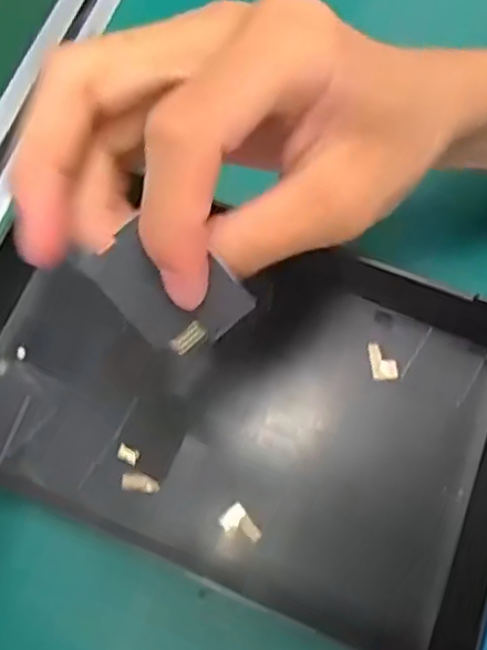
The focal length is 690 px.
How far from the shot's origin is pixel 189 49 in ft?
0.623

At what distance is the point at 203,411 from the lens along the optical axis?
35.6 cm

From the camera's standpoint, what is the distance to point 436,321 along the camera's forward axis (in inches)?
14.42

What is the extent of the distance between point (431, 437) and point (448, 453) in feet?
0.035

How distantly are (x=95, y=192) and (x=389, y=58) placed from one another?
0.106 m

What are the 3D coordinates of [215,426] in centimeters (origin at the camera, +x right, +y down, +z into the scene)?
(-1.5, 5.0, 35.5)

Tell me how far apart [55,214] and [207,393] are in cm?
18.9

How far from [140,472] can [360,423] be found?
0.113 m

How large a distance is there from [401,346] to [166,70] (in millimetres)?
220

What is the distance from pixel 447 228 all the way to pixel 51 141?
0.894 feet

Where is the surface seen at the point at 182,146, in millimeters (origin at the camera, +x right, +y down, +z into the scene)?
(-15, -44, 165)

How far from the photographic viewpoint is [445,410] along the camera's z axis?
359 mm

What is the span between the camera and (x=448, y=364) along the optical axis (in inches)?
14.29

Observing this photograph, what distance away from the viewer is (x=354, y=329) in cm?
36.7

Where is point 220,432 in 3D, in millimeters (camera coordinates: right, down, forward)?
(-12, 53, 355)

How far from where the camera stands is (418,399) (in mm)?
361

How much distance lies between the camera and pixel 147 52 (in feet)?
0.612

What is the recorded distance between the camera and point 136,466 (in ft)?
1.118
